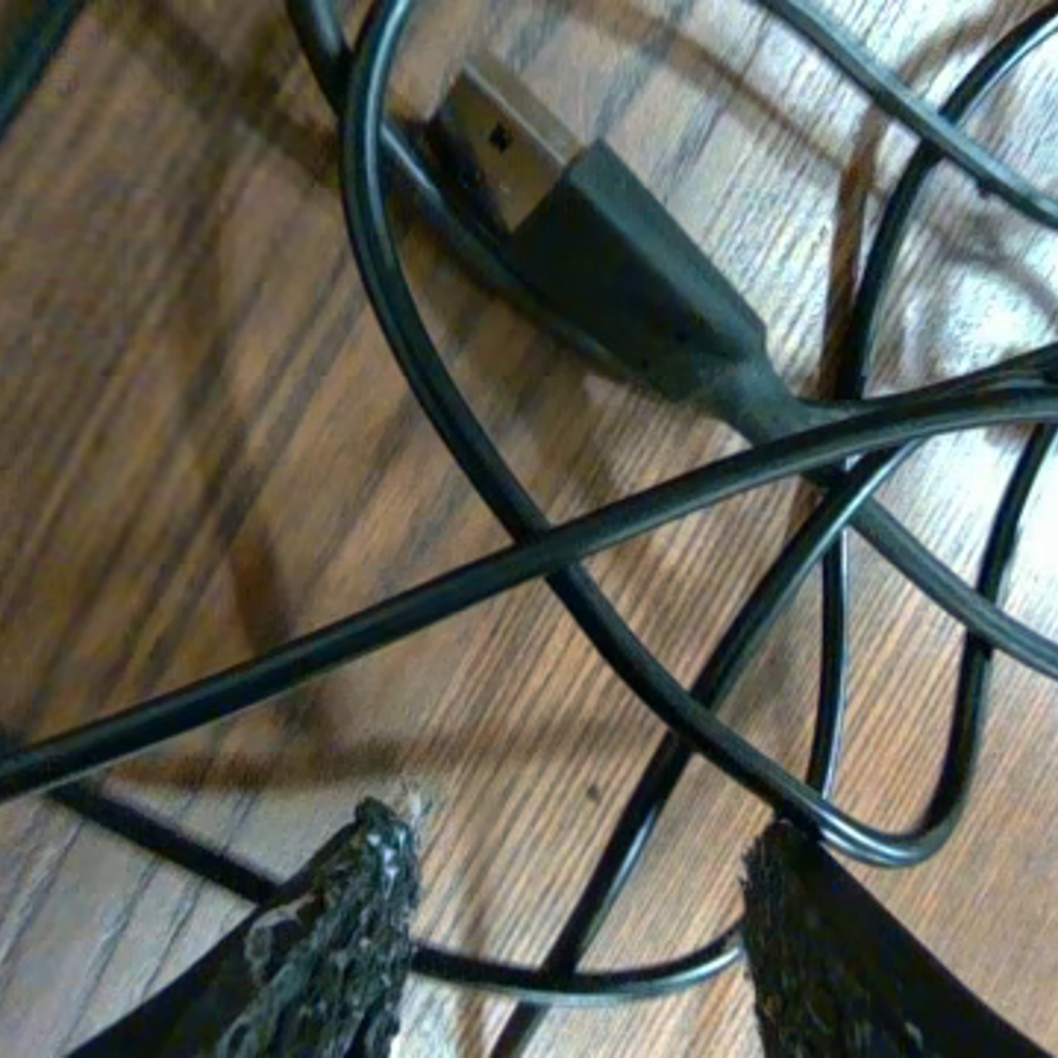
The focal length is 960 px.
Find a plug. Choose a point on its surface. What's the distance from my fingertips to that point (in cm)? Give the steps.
Where the fingertips would meet: at (588, 869), depth ≈ 9.5 cm
Plug: at (618, 274), depth ≈ 9.7 cm
Forward = object depth - fingertip depth = 9.7 - 9.5 = 0.2 cm
Right of the fingertips ≈ 0.3 cm
Down from the fingertips ≈ -6.0 cm
Distance = √(forward² + right² + down²) = √(0.2² + 0.3² + (-6.0)²) = 6.0 cm
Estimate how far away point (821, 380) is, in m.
0.125
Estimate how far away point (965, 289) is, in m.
0.133
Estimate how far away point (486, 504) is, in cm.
10.1
